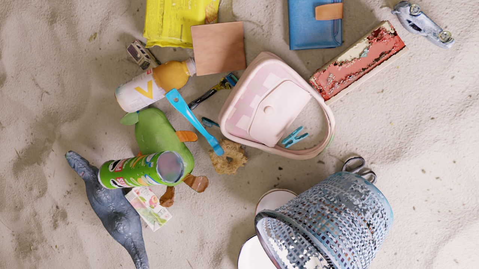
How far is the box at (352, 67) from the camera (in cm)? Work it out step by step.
Opposite edges: (319, 93), (397, 34)
True size across the view ~ 18.3 cm
Size in the image = sqrt((397 - 319)**2 + (93 - 34)**2) = 98 px
Focal length ~ 340 px
Depth = focal length * true size / size in the image = 340 * 18.3 / 98 = 63.5 cm
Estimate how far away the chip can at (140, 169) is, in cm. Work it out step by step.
Opposite edges: (98, 172), (184, 167)
True size across the view ~ 19.2 cm
Size in the image = sqrt((184 - 98)**2 + (172 - 167)**2) = 86 px
Depth = focal length * true size / size in the image = 340 * 19.2 / 86 = 75.9 cm
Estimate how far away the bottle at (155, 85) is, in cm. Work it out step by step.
Opposite edges: (118, 103), (195, 63)
True size across the view ~ 19.4 cm
Size in the image = sqrt((195 - 118)**2 + (103 - 63)**2) = 87 px
Depth = focal length * true size / size in the image = 340 * 19.4 / 87 = 75.8 cm
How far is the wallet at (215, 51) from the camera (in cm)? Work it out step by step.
Opposite edges: (193, 50), (244, 44)
True size across the view ~ 10.6 cm
Size in the image = sqrt((244 - 193)**2 + (50 - 44)**2) = 51 px
Depth = focal length * true size / size in the image = 340 * 10.6 / 51 = 70.7 cm
